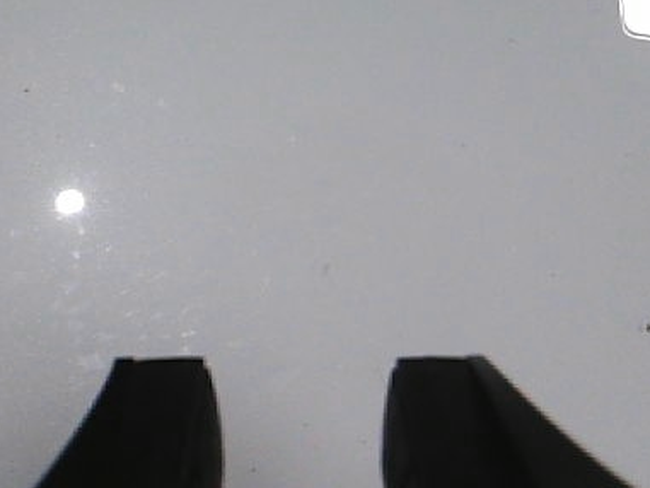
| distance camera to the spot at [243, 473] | 34.5 cm |
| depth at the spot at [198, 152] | 42.0 cm |
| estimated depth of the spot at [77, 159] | 41.0 cm |
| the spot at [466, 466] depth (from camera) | 9.3 cm |
